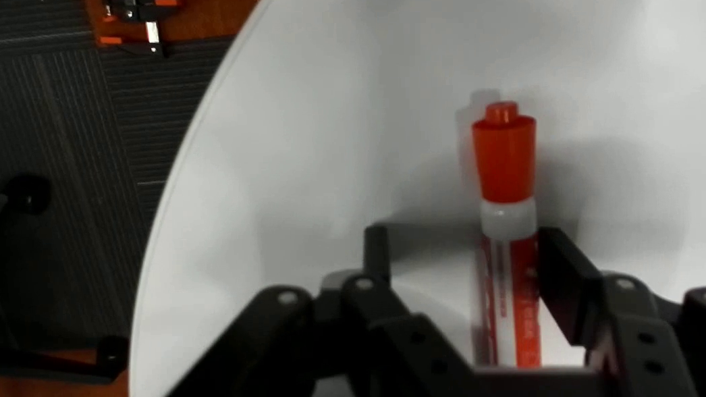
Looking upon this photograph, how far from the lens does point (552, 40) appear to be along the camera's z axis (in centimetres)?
13.6

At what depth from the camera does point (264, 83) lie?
136 mm

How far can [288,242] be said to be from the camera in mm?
160

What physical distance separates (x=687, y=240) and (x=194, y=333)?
0.560 feet

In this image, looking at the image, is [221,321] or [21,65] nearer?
[221,321]

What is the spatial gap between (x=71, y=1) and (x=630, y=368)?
37.60 inches

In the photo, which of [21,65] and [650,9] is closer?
[650,9]

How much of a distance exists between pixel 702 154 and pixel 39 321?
1.213m

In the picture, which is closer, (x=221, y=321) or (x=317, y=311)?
(x=317, y=311)

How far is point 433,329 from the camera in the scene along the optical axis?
0.098 meters

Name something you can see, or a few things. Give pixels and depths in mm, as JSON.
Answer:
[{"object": "marker", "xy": [511, 228], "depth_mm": 150}]

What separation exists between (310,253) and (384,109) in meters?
0.053

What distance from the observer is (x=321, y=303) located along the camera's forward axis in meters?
0.125

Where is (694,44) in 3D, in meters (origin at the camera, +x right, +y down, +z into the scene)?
(0.097, -0.044, 0.138)

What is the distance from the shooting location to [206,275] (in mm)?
163

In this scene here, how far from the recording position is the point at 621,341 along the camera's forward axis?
9.2 cm

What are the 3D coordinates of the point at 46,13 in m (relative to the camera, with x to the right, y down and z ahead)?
(-0.498, -0.302, 0.827)

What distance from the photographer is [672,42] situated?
5.44 inches
